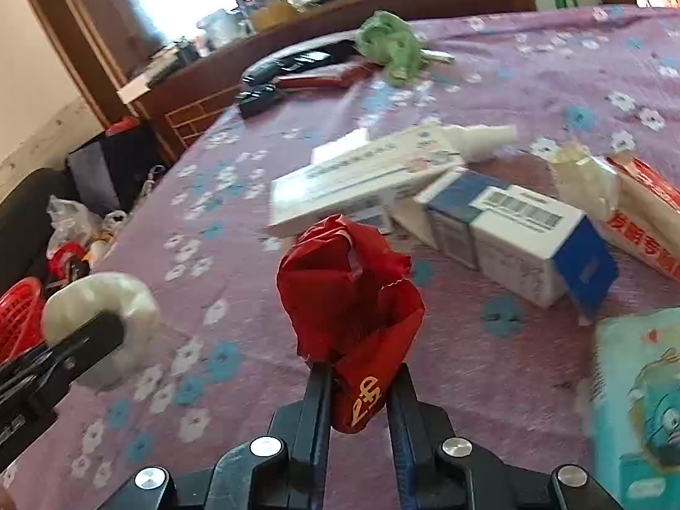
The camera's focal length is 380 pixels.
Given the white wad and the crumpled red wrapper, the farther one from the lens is the white wad.
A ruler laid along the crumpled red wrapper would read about 6 centimetres.
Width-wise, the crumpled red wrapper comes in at 4 centimetres.
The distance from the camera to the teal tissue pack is 9 centimetres.
